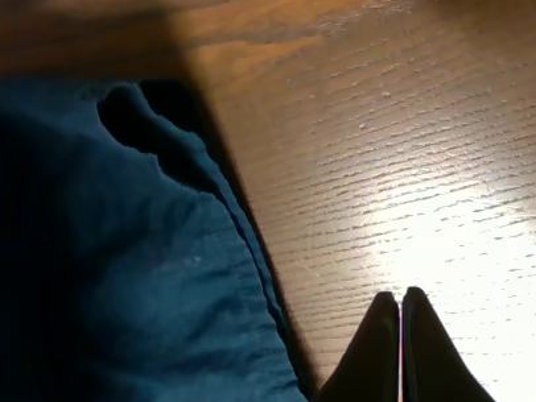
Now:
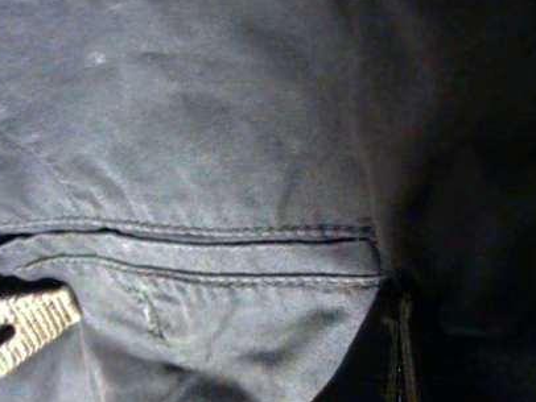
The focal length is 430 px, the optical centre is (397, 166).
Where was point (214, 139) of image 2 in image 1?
[306, 183]
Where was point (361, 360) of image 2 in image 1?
on the gripper
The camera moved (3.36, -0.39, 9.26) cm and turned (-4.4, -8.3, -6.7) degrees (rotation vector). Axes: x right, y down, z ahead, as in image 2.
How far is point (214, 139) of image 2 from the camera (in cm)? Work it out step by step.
In image 1: (306, 183)
Lens distortion: small
Corrected for the turn = (306, 183) rotated by (4.4, 8.3, 6.7) degrees = (370, 143)
Shift in x = 370 - 214 = 156 px
Pixels from centre = 370 - 397 = -27 px
Depth = (focal length * move right - pixels from centre * move ahead) / shift = (430 * 3.36 - (-27) * 9.26) / 156 = (1444.8 - (-250.02)) / 156 = 1694.82 / 156 = 10.9 cm
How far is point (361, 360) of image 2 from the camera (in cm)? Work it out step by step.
In image 1: it moves with the camera, so can't triangulate
Depth by eye ≈ 6.3 cm
